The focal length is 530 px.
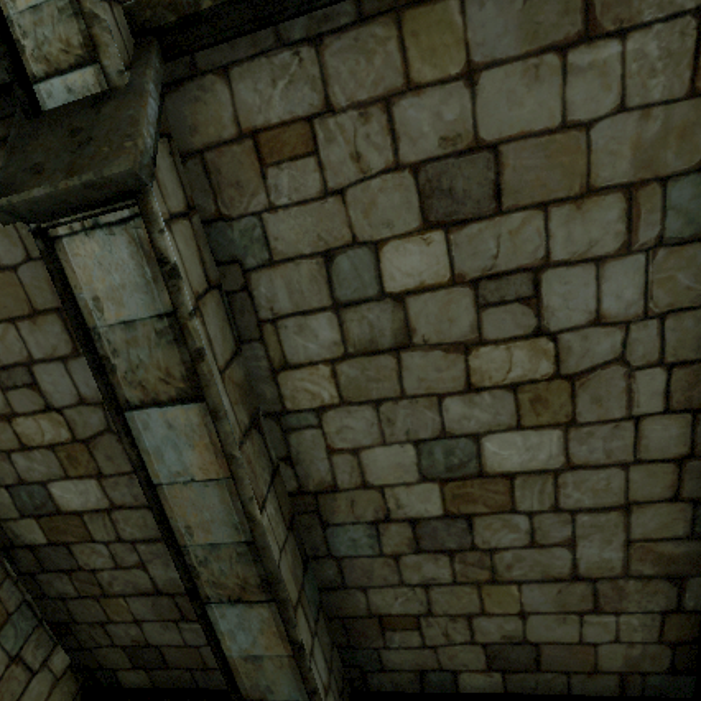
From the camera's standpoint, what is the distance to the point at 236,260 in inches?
137

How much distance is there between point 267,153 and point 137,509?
125 inches

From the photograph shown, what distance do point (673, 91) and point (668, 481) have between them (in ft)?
8.01

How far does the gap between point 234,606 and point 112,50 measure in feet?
11.8

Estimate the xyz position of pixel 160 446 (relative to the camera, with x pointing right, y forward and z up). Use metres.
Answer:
(-1.24, 3.28, -0.63)

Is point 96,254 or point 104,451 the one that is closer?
point 96,254

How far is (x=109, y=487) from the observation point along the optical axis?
4.38 m

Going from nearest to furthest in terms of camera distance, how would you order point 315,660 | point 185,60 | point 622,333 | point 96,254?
point 96,254 → point 185,60 → point 622,333 → point 315,660

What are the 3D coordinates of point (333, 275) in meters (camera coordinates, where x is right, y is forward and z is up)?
(-0.13, 3.46, 0.47)

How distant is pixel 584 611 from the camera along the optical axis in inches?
172

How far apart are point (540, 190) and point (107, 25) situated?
245 centimetres

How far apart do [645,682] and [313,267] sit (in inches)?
179

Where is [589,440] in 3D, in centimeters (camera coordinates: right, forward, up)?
(162, 374, -63)

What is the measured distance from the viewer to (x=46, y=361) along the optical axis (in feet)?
12.9

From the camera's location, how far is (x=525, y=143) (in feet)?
10.1

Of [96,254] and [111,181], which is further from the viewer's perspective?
[96,254]

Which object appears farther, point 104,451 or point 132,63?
point 104,451

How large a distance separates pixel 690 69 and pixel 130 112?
9.15ft

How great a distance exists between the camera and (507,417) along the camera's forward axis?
373cm

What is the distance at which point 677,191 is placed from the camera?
3111mm

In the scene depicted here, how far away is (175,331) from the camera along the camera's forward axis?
9.76 ft

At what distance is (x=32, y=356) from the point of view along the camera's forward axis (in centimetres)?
393

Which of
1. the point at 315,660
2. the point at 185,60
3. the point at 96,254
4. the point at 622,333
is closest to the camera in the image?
the point at 96,254
